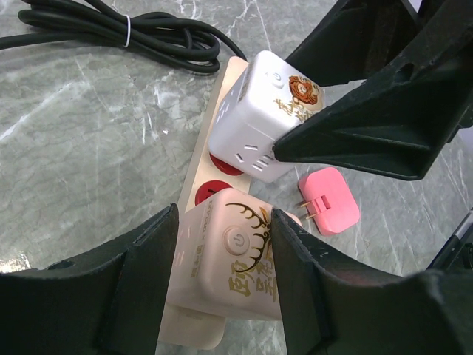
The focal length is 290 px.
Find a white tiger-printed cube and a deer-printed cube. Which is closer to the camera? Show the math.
White tiger-printed cube: pixel (262, 122), depth: about 16.0 cm
Deer-printed cube: pixel (236, 255), depth: about 13.4 cm
Compare the depths: 13.4 < 16.0
Closer to the camera: deer-printed cube
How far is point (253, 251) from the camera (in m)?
0.140
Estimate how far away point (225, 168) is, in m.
0.224
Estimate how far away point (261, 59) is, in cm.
17.5
